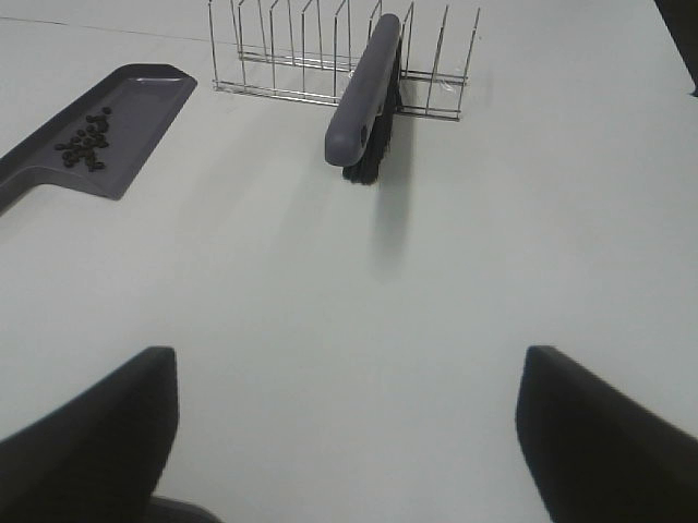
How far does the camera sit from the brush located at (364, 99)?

About 0.416 m.

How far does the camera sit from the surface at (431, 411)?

About 0.380 m.

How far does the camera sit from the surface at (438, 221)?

About 0.510 m.

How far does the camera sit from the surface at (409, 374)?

About 0.399 m.

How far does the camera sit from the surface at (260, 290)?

About 0.449 m.

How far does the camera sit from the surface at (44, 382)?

About 0.388 m.

